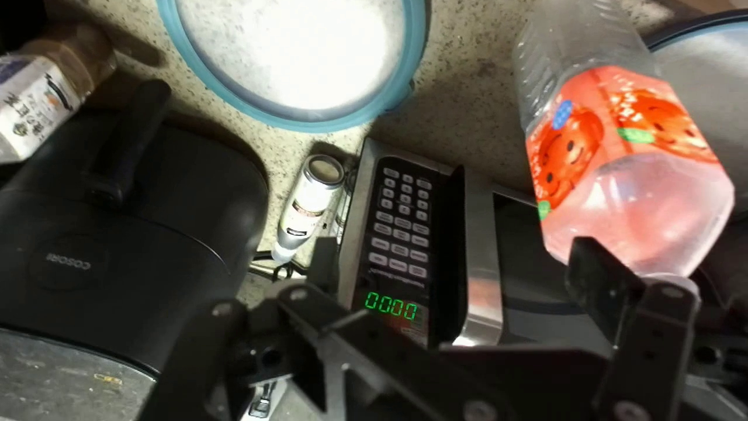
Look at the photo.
[request] If a scanner read this picture from top to bottom, which of the smaller bottle at [323, 173] or the white cap at [281, 253] would get scanned first? Return JSON.
[reply] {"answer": "the smaller bottle"}
[request] If objects in the photo were listed from top to bottom, which of the white cap at [281, 253] or the smaller bottle at [323, 173] would come later? Return JSON.
[reply] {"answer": "the white cap"}
